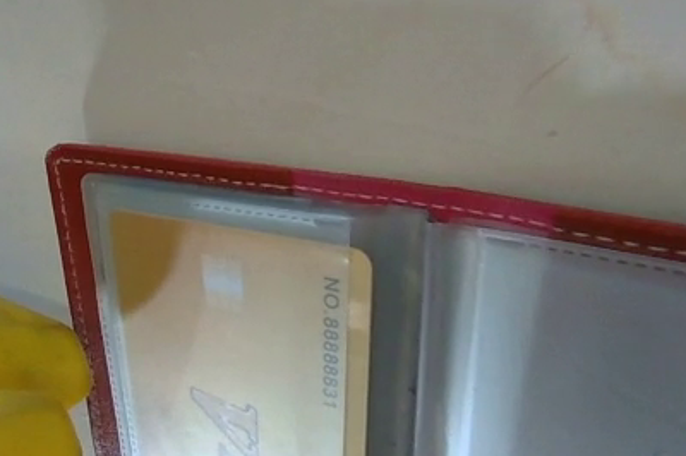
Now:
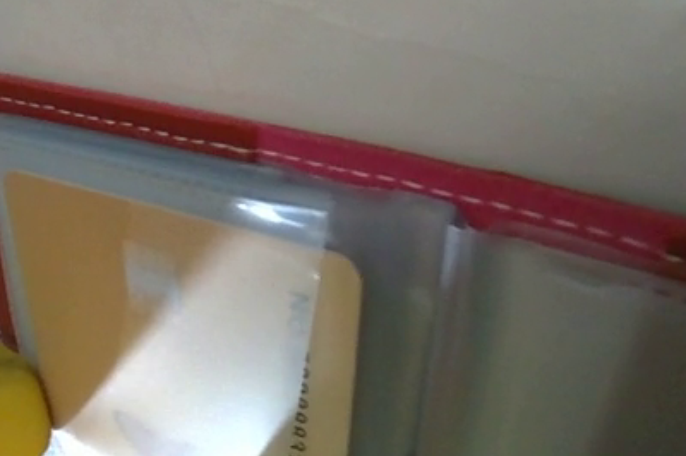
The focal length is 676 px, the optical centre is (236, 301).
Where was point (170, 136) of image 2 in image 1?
[229, 181]
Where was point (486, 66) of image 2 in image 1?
[438, 123]
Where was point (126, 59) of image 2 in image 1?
[195, 134]
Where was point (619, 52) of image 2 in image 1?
[514, 111]
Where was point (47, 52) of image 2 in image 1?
[134, 133]
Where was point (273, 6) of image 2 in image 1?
[299, 94]
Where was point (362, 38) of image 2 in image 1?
[359, 111]
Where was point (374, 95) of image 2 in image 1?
[370, 146]
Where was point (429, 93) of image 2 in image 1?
[405, 143]
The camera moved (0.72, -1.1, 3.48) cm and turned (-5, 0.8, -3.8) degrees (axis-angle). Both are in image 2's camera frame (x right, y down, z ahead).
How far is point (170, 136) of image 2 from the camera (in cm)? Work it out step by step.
In image 1: (229, 181)
Lens distortion: small
With the camera's turn undone = (229, 181) rotated by (5, -0.8, 3.8) degrees = (229, 119)
Parallax in x = 229 - 170 = 59 px
Pixels from centre = 229 - 236 = -7 px
Depth = (focal length * move right - pixels from centre * move ahead) / parallax = (676 * 0.72 - (-7) * 3.48) / 59 = (486.72 - (-24.36)) / 59 = 511.08 / 59 = 8.7 cm
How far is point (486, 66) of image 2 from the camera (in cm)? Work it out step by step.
In image 1: (438, 123)
Lens distortion: small
With the camera's turn undone = (438, 123) rotated by (5, -0.8, 3.8) degrees = (447, 73)
Parallax in x = 447 - 486 = -39 px
Pixels from centre = 447 - 236 = 211 px
Depth = (focal length * move right - pixels from centre * move ahead) / parallax = (676 * 0.72 - 211 * 3.48) / (-39) = (486.72 - 734.28) / (-39) = -247.56 / (-39) = 6.3 cm
